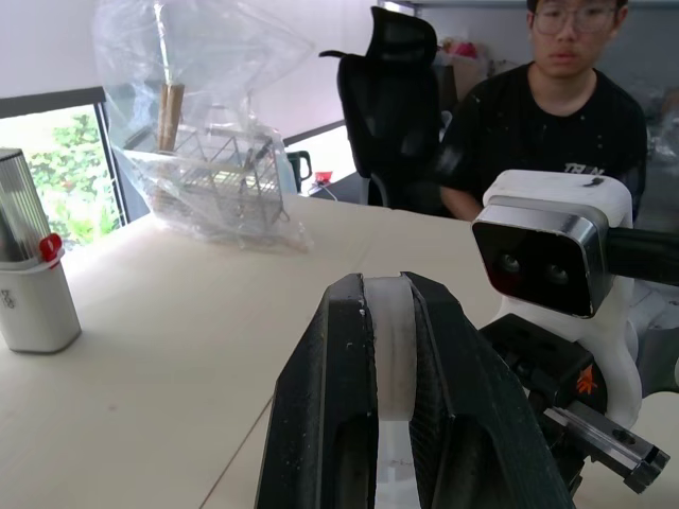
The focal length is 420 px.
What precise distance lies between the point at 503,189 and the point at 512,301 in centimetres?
4.9

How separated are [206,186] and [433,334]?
1.646ft

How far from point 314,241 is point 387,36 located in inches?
28.37

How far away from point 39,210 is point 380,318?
40.5 centimetres

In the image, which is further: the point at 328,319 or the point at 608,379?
the point at 608,379

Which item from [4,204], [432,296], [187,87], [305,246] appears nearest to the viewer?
[432,296]

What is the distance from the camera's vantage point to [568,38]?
2.666 ft

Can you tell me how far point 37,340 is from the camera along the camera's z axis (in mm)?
396

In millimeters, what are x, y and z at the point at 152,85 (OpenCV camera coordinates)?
(-218, -198, 481)

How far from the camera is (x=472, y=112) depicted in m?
0.947

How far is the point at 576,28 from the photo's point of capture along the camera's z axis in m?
0.802

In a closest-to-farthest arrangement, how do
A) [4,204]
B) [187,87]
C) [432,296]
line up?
[432,296] → [4,204] → [187,87]

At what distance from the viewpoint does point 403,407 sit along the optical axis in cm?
8.0

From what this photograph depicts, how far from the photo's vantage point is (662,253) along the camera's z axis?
0.407 ft

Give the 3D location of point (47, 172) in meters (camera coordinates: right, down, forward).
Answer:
(-0.636, -0.182, 0.898)

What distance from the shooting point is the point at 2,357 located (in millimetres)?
397

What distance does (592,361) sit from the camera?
5.77 inches

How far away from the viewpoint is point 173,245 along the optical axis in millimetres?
615

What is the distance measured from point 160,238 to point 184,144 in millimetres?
186

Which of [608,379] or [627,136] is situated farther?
[627,136]

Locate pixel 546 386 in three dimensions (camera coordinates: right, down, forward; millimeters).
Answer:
(69, 44, 138)

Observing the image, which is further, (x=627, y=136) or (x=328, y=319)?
(x=627, y=136)
